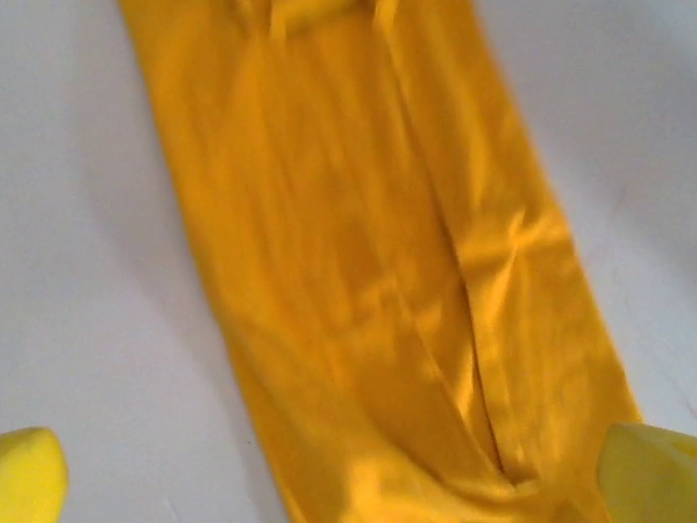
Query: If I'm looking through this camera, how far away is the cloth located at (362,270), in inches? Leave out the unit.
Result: 12.7
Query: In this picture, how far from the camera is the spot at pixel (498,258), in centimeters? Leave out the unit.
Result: 33.3
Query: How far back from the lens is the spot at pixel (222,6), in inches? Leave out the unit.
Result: 13.7
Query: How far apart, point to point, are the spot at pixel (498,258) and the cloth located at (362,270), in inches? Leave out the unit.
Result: 3.3
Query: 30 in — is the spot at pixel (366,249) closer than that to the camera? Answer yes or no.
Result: yes
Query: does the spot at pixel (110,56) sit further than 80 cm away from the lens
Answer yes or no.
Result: no
